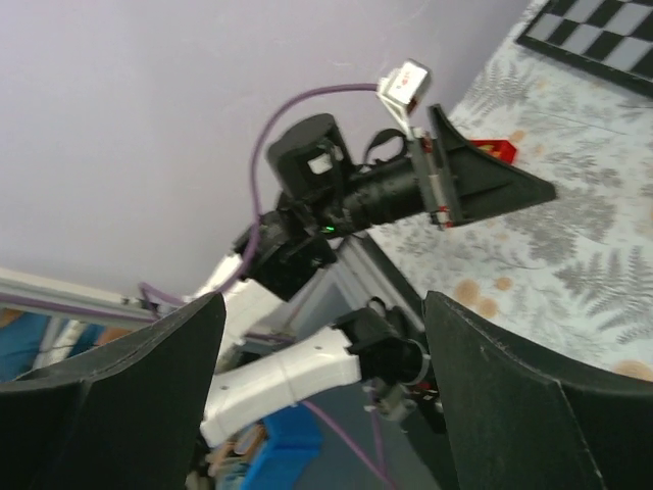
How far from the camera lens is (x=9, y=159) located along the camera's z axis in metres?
0.537

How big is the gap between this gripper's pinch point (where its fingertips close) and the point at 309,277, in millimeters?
241

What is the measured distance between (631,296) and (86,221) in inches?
28.68

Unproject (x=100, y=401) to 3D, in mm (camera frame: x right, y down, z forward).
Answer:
(-40, 27, 70)

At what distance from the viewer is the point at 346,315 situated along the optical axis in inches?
21.14

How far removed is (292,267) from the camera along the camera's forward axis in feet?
1.233

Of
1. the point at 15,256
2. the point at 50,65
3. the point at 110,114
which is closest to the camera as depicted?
the point at 50,65

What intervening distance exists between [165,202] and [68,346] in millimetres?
376

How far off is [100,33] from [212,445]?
522 millimetres

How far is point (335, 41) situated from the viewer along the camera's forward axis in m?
0.607

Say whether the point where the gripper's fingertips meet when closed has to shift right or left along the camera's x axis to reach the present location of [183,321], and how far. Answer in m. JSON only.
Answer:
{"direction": "left", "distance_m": 0.038}

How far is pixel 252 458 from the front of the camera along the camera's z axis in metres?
0.666

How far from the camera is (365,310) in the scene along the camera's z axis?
54.1cm

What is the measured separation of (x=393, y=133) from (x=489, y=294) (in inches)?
11.11

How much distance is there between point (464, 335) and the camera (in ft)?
0.356

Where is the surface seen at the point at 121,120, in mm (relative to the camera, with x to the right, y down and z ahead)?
(-290, -181, 561)

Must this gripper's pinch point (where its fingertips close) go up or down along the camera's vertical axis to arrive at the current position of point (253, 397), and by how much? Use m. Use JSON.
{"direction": "down", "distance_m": 0.150}

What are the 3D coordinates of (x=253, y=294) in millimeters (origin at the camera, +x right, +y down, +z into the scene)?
(-69, 43, 377)

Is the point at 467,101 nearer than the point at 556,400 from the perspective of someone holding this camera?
No

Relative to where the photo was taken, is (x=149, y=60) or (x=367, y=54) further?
(x=367, y=54)

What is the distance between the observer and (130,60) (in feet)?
1.728

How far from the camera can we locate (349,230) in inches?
15.47

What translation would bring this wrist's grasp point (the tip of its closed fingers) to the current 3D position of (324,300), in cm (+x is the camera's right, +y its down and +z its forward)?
(-0.3, 8.5, 66.9)

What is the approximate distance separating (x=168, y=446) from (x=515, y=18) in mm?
829

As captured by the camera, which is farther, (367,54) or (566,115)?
(367,54)

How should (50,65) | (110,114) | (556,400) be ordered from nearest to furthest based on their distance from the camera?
(556,400) → (50,65) → (110,114)
